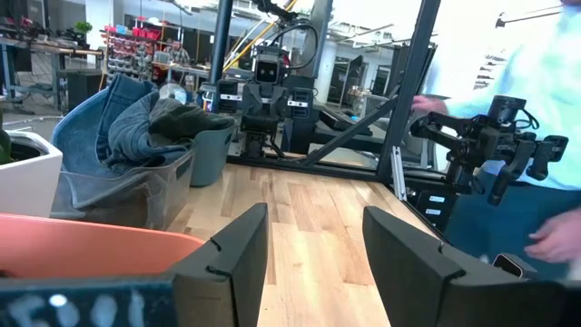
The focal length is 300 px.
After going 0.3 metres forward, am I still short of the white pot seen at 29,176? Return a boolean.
false
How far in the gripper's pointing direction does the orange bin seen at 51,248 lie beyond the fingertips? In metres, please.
0.079 metres
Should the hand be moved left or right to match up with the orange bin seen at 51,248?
left
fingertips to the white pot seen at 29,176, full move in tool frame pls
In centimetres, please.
27.9 centimetres to the left / 5.6 centimetres down / 17.7 centimetres forward
